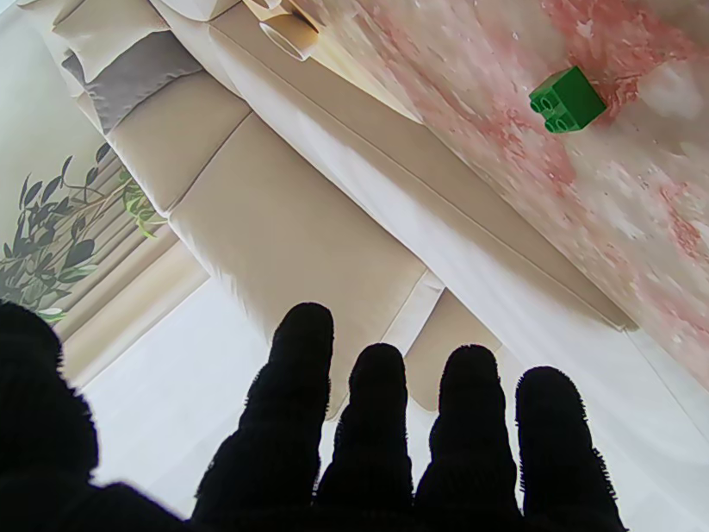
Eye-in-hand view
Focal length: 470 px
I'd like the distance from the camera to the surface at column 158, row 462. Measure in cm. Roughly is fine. 61 centimetres
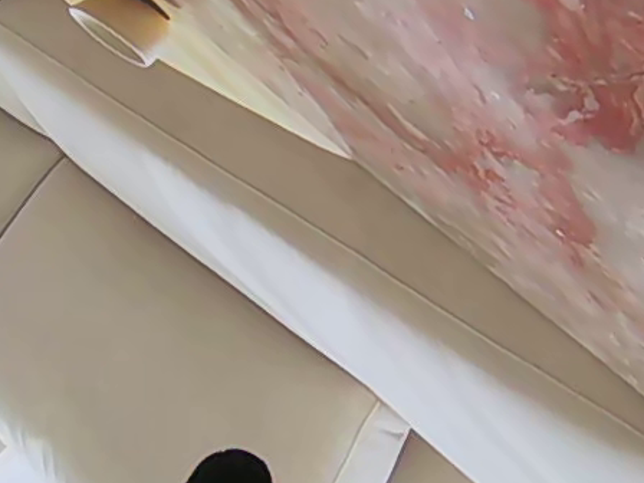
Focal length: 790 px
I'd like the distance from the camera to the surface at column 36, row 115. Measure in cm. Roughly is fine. 72 centimetres
